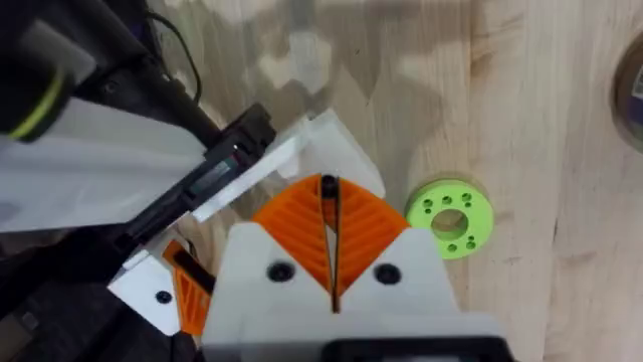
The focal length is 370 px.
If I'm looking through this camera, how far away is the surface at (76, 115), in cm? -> 11.9 cm
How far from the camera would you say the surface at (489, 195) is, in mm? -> 384 mm
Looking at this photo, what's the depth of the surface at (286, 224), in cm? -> 16.6 cm
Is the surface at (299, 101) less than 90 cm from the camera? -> Yep
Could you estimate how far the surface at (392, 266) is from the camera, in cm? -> 13.5 cm
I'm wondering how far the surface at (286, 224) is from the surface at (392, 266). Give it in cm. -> 5.4 cm
